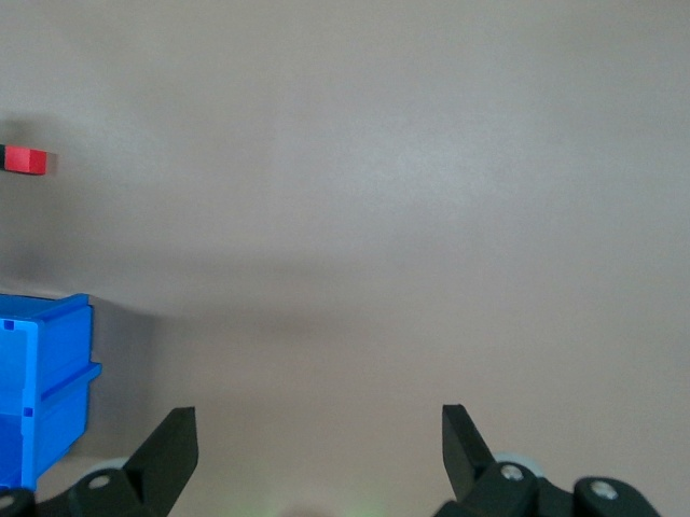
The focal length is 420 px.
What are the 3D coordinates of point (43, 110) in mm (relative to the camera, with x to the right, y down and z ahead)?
(-474, -234, 644)

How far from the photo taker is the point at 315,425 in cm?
70.6

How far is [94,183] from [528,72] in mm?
696

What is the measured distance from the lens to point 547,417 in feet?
2.28

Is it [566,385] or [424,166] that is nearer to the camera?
[424,166]

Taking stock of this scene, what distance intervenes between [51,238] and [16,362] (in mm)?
212

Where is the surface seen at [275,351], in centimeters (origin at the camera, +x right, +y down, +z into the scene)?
(-11.9, 15.1, 69.0)

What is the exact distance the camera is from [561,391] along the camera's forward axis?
27.16 inches

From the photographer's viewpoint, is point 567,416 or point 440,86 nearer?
point 440,86

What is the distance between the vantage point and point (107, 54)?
24.87 inches

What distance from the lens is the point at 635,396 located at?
689 millimetres

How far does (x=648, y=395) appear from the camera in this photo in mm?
688

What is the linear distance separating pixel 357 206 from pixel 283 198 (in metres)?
0.12

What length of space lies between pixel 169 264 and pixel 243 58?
342mm

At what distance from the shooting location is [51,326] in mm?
568

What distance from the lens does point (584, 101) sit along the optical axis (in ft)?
2.06
